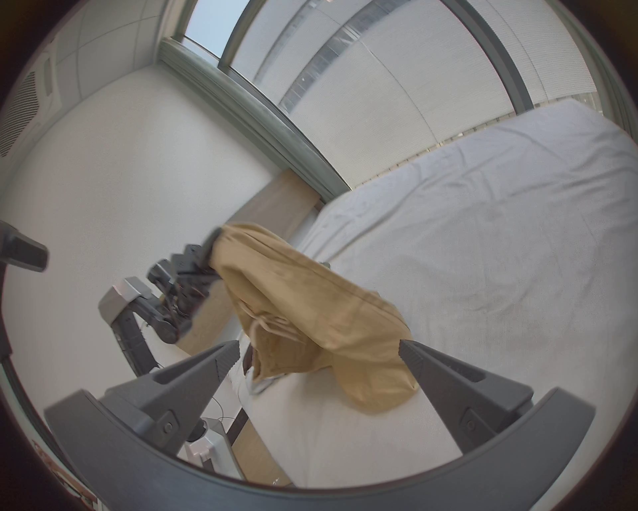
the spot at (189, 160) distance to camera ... 0.952 m
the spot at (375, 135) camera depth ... 1.022 m
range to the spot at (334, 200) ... 1.412 m
